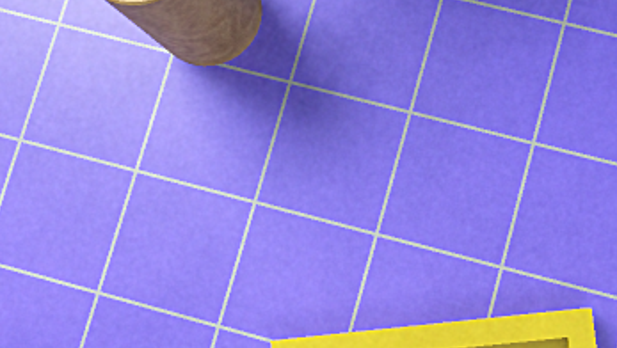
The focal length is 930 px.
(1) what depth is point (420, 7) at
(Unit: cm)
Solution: 28.9 cm
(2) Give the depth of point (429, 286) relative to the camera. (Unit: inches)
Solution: 10.9 in
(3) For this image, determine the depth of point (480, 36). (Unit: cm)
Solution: 28.4 cm
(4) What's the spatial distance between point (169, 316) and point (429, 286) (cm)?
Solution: 7.9 cm
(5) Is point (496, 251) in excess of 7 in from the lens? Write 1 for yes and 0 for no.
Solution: 1
